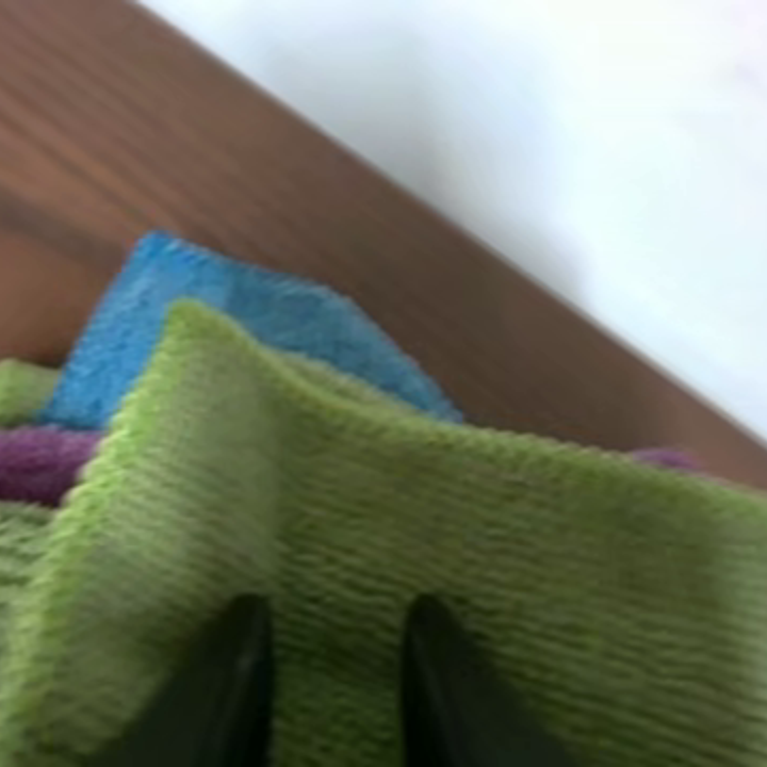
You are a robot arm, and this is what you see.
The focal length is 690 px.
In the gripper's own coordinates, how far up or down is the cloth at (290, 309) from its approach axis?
The gripper should go 1.0 in up.
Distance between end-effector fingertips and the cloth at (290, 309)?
I estimate 2.6 in.
